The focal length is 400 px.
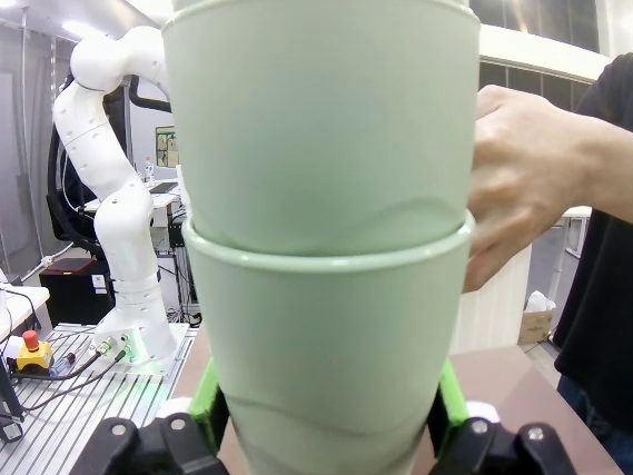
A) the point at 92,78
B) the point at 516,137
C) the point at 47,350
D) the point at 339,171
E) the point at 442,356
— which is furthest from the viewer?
the point at 47,350

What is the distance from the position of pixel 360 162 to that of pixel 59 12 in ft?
14.133

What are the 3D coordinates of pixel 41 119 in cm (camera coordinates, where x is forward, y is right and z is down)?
(327.8, -280.8, -123.0)

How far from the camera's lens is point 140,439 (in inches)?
3.44

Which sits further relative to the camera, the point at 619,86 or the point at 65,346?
the point at 65,346

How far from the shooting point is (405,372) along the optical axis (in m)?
0.082

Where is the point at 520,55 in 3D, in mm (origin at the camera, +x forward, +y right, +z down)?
(5415, 3319, -2961)

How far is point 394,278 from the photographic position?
70 mm

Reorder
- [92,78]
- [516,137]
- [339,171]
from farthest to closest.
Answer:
[92,78] > [516,137] > [339,171]

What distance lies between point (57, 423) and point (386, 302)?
830 millimetres

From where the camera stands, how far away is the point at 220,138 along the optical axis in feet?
0.211

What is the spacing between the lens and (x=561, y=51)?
5258 mm

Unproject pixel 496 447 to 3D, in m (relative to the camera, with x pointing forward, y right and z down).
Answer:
(0.086, 0.047, 0.054)

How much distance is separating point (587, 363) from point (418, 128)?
68.9cm

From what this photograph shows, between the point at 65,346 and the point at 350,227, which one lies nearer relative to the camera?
the point at 350,227

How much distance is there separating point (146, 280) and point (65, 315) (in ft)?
5.368

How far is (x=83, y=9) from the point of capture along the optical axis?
2925 mm

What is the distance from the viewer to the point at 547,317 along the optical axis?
2.285 metres

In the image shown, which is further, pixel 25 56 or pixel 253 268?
pixel 25 56

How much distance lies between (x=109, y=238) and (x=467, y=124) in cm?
79.6

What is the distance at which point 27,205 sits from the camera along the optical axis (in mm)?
3126

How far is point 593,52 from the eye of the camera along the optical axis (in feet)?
16.803

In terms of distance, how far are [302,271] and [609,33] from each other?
7.487 meters
